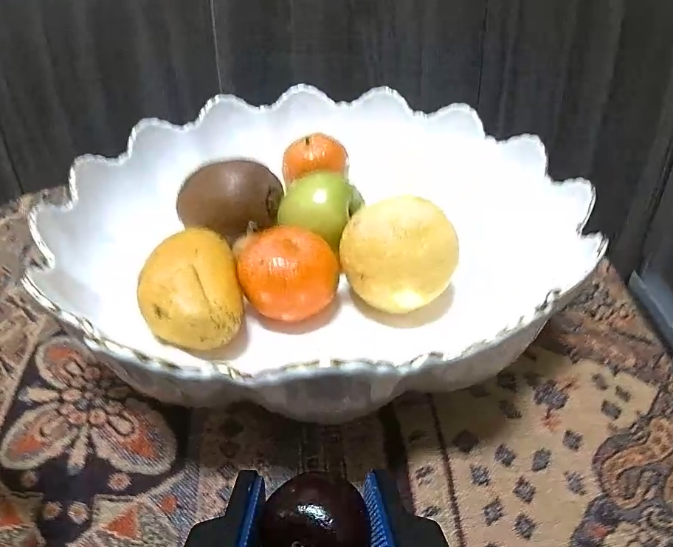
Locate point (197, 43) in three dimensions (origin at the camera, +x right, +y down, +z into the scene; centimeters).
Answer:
(-19.5, -34.9, 59.3)

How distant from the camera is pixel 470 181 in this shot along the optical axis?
28.4 centimetres

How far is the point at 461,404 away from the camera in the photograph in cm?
18.3

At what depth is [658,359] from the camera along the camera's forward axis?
20.2 centimetres

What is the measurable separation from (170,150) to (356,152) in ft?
0.43

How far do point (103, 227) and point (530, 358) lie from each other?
0.24 meters

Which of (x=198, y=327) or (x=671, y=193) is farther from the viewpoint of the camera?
(x=671, y=193)

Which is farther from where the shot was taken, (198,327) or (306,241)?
(306,241)

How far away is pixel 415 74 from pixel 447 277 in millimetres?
545

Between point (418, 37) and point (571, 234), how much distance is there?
21.22 inches

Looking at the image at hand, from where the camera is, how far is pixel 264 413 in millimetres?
180

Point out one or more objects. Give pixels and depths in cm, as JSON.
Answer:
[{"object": "white scalloped bowl", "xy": [491, 342], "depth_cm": 12.3}, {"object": "dark purple plum", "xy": [316, 523], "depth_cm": 11.5}, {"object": "round table", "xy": [639, 483], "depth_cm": 14.4}]

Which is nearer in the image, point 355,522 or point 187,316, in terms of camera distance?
point 355,522

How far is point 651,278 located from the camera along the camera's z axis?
1.218 feet

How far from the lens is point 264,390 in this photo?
12.0cm

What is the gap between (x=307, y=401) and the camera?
4.99 inches

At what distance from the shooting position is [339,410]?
0.13 meters

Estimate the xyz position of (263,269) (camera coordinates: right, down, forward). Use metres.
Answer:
(-0.031, -0.002, 0.197)
